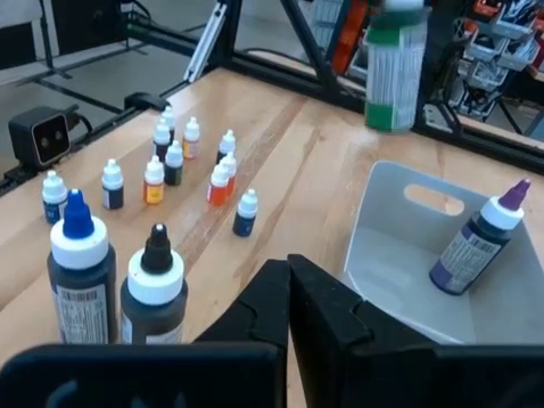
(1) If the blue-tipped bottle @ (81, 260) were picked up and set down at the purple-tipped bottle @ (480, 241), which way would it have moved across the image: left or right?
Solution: right
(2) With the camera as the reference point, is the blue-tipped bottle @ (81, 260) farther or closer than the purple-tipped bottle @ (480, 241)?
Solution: closer
